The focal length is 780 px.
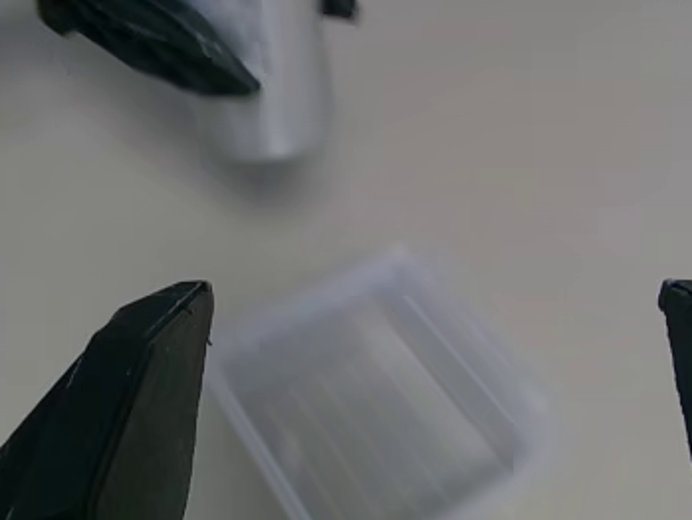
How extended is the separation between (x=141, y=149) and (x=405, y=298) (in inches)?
7.27

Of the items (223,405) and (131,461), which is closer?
(131,461)

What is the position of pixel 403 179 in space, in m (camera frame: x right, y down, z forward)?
(0.032, -0.045, 0.434)

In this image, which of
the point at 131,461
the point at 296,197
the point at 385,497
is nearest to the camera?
the point at 131,461

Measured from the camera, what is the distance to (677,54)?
1.715 ft

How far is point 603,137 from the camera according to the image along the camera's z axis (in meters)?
0.46

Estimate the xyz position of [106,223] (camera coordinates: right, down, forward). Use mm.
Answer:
(-124, -19, 407)

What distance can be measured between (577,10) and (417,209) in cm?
24.5

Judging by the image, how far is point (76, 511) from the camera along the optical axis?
0.08m

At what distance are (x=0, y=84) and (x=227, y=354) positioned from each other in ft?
0.84

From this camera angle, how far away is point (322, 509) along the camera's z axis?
11.97 inches

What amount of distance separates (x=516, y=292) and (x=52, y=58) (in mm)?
332

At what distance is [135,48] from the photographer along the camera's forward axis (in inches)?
12.37

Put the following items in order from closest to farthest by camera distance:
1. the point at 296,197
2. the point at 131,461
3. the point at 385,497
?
the point at 131,461 → the point at 385,497 → the point at 296,197

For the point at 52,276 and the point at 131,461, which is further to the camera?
the point at 52,276

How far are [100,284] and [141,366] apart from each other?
0.30 m

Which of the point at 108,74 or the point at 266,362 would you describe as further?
the point at 108,74

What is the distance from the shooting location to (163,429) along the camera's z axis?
0.10 metres

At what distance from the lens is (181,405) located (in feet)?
0.36

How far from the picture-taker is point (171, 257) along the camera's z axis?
1.287ft

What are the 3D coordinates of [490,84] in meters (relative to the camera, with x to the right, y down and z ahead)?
(0.092, -0.112, 0.496)

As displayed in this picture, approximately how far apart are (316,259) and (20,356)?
14.3 centimetres

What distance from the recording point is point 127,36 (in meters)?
0.31
